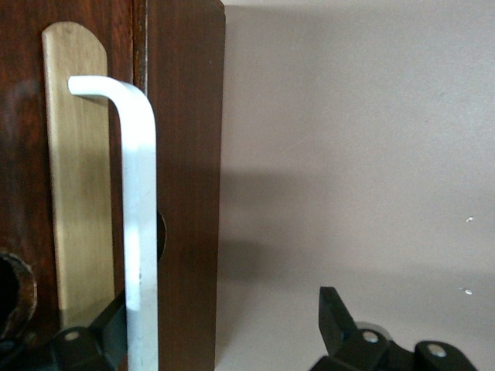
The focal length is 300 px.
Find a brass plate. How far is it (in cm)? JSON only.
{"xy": [73, 154], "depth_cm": 12.3}
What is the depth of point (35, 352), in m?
0.102
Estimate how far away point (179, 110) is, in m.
0.192
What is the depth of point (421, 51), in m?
0.209
